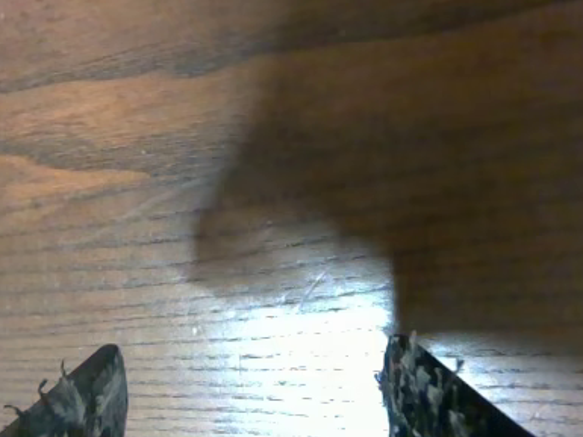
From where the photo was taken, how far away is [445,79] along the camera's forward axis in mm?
89

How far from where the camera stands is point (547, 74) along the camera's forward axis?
8.5 centimetres

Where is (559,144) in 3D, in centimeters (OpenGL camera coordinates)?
(4.5, 1.3, -8.8)

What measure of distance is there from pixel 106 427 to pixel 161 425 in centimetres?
5.1

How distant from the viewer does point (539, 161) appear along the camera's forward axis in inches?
3.52

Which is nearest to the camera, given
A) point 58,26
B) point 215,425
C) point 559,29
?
point 559,29

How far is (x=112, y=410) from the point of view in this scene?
0.289 ft

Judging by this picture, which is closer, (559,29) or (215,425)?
(559,29)

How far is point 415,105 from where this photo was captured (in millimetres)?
92

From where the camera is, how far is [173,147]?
106mm

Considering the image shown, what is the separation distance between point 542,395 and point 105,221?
10.2 centimetres

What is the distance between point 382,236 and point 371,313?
17mm

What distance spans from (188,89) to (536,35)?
6.4 cm

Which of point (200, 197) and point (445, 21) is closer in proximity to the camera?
point (445, 21)

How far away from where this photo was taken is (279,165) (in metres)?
0.101

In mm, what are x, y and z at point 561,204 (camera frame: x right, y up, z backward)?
(47, 2, -91)

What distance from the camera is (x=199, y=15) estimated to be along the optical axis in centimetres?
9.6

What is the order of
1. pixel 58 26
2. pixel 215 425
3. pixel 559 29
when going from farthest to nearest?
pixel 215 425
pixel 58 26
pixel 559 29

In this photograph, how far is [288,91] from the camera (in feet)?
0.316

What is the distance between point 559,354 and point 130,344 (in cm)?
9.7

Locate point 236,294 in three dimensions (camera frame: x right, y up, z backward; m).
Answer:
(-0.013, -0.017, -0.112)

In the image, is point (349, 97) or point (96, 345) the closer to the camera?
point (349, 97)

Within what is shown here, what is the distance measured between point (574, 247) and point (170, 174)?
3.16 inches
